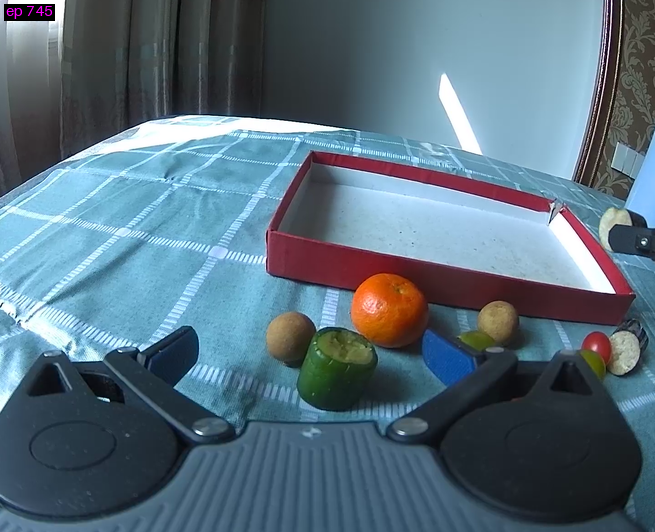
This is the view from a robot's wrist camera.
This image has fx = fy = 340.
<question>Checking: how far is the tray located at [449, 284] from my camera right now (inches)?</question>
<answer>8.0 inches</answer>
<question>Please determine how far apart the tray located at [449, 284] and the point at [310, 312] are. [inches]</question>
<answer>3.4 inches</answer>
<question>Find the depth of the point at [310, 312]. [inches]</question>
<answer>7.9 inches</answer>
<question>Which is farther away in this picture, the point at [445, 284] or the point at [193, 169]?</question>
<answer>The point at [193, 169]</answer>
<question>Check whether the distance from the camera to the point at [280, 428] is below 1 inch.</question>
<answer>Nope</answer>
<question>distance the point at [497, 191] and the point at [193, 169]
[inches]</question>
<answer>13.9 inches</answer>
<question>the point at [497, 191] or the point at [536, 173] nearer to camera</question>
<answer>The point at [497, 191]</answer>
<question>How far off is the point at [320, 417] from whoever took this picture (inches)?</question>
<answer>5.6 inches</answer>
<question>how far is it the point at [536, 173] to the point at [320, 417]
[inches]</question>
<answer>26.8 inches</answer>
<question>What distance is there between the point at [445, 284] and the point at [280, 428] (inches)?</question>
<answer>6.5 inches</answer>
